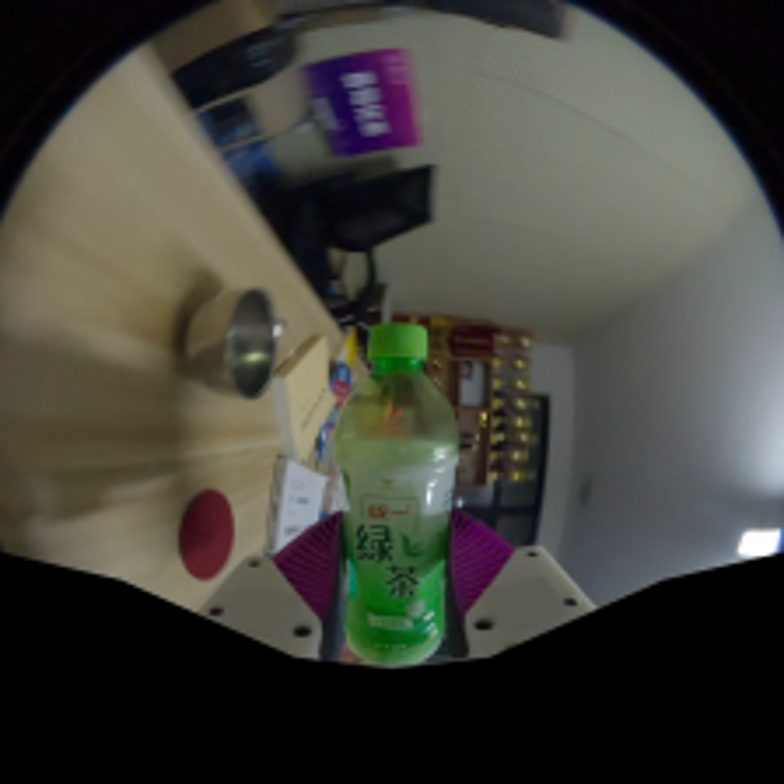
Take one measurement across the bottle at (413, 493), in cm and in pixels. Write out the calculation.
Physical size ≈ 4.1 cm
Edges: (348, 493), (453, 493)
Size in the image = 453 - 348 = 105 px
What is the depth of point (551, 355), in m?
3.666
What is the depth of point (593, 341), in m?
3.090
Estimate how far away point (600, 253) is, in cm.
163.7
